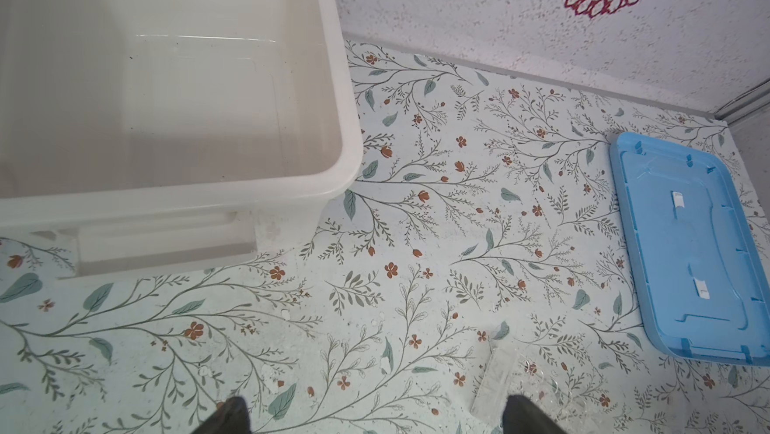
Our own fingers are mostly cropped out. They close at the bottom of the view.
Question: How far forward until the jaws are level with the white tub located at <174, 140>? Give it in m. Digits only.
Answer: 0.291

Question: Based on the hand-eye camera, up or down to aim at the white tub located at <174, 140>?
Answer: up

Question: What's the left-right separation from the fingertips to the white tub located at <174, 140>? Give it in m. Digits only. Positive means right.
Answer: -0.230

